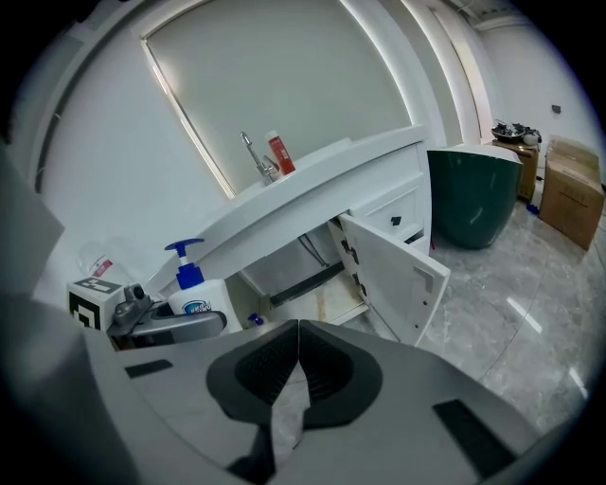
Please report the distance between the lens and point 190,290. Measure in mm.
132
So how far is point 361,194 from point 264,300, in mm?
838
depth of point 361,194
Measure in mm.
347
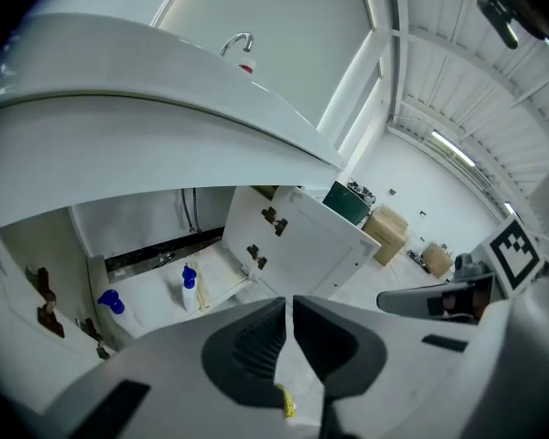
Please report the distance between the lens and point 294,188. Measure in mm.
411
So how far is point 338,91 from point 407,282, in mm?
2802
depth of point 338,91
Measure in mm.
1189
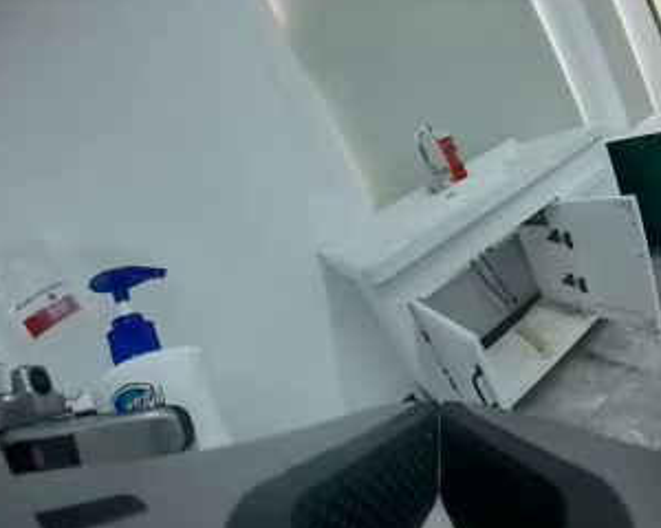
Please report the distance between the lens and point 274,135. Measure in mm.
1158
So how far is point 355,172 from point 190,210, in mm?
587
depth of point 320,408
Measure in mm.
1296
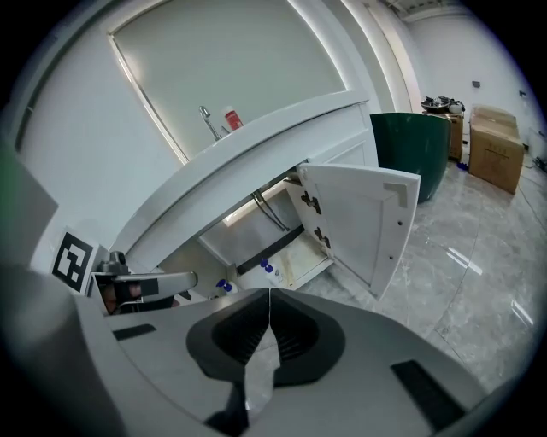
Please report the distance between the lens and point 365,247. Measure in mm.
283
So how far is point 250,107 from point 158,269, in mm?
993
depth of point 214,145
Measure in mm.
230
